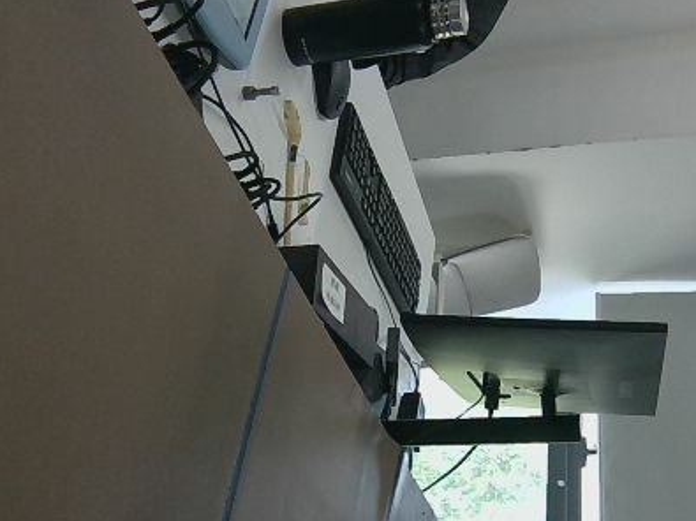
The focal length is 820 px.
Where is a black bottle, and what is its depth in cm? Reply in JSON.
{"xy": [400, 22], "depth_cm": 98.5}
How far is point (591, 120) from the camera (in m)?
2.271
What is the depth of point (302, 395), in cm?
78.7
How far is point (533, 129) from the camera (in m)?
2.314
